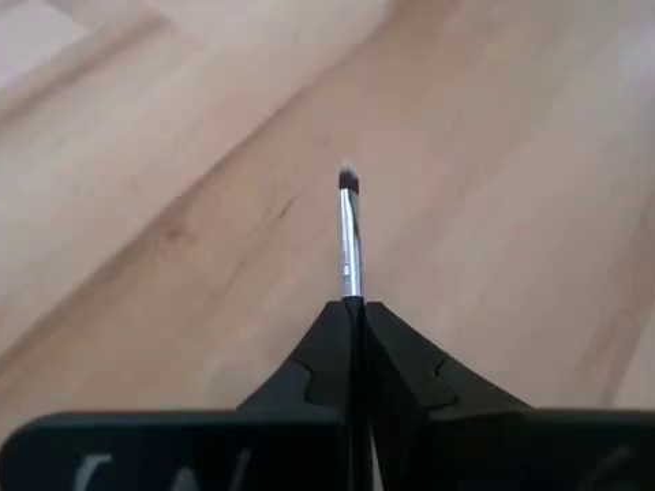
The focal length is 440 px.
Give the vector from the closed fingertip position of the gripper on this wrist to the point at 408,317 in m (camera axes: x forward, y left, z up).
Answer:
(0.021, -0.017, -0.001)

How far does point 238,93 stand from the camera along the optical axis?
17.1cm

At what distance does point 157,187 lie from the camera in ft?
0.483

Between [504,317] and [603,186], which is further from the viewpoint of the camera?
[603,186]

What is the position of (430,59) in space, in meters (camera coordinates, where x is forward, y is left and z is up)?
(0.188, -0.043, 0.079)

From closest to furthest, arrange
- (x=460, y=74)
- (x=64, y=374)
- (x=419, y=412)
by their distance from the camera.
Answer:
(x=419, y=412)
(x=64, y=374)
(x=460, y=74)

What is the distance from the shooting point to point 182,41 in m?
0.183

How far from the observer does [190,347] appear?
0.400 feet

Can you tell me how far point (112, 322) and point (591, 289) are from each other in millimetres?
145

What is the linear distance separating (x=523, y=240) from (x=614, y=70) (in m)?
0.105

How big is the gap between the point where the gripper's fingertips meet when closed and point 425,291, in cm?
3.5

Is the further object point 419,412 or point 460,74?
point 460,74

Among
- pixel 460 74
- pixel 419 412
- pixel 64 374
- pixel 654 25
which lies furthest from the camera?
pixel 654 25

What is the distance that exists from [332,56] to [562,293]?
127 millimetres

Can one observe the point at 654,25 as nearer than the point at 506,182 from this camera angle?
No

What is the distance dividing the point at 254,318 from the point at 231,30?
0.130m

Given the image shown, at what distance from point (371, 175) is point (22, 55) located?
14.9 cm

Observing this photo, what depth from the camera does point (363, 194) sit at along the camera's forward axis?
0.496 ft

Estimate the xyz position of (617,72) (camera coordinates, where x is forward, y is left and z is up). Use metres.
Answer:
(0.191, -0.124, 0.074)

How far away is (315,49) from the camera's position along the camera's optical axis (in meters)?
0.186

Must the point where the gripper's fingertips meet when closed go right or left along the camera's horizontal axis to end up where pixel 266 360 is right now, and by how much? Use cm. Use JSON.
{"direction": "left", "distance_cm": 2.4}

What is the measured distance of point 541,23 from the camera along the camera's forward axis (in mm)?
205

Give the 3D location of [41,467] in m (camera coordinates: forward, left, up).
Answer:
(0.035, 0.023, -0.018)

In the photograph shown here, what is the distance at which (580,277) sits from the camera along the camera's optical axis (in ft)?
0.464

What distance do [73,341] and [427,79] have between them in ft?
0.520

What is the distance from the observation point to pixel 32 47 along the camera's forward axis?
17.6 centimetres

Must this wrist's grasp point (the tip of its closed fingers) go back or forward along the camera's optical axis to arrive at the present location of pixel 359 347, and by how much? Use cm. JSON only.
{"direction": "back", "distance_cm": 1.9}
